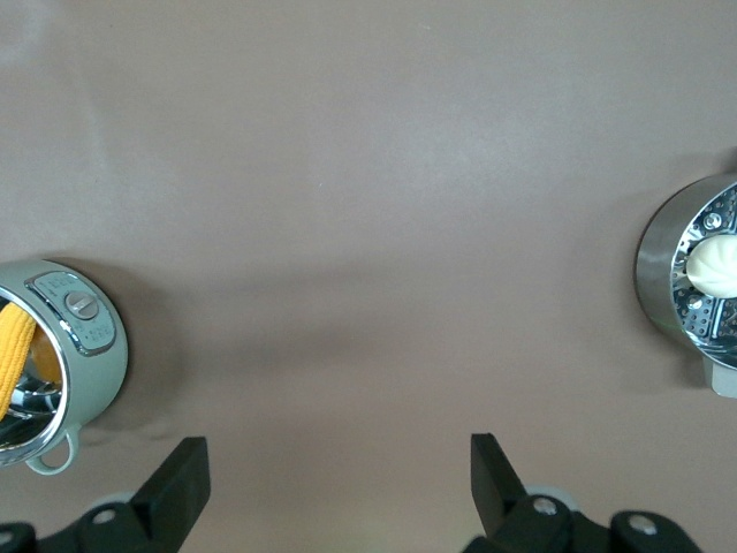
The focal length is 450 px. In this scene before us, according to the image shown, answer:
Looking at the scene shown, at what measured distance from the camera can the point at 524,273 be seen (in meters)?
0.591

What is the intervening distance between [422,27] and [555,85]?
0.593 ft

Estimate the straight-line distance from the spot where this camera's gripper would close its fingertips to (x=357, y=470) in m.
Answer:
0.541

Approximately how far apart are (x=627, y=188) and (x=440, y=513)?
0.524 metres

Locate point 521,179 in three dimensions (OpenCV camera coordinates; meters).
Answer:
(0.193, -0.127, 0.571)

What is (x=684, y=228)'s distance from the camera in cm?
50.3

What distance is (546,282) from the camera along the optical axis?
591mm

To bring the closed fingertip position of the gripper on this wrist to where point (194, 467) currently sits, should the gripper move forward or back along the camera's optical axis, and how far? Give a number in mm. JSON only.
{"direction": "back", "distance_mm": 27}

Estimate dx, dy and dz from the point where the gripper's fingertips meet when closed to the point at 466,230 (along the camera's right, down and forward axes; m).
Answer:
(0.137, -0.122, 0.423)

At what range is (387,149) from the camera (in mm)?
575

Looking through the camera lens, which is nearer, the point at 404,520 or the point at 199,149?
the point at 199,149

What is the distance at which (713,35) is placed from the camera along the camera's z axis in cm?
52.8

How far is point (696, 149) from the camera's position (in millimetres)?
551

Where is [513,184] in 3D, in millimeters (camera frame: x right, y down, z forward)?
(183, -120, 573)

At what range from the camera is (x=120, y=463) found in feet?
2.231

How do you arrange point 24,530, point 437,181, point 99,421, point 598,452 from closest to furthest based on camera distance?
point 24,530 < point 437,181 < point 598,452 < point 99,421

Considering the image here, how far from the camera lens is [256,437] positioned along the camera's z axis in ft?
2.157

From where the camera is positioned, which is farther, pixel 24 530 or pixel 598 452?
pixel 598 452

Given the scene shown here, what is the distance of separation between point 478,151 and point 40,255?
24.58 inches

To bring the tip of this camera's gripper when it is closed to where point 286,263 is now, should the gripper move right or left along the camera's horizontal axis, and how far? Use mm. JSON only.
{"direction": "left", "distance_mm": 105}

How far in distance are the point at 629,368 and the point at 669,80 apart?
0.371m

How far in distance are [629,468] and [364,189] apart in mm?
542

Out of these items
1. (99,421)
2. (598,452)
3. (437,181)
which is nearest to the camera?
(437,181)

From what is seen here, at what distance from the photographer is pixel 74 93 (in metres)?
0.588

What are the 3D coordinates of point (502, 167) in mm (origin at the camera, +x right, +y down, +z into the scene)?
(169, -142, 570)

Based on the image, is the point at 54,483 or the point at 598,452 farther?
the point at 54,483

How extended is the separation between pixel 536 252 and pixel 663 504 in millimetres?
415
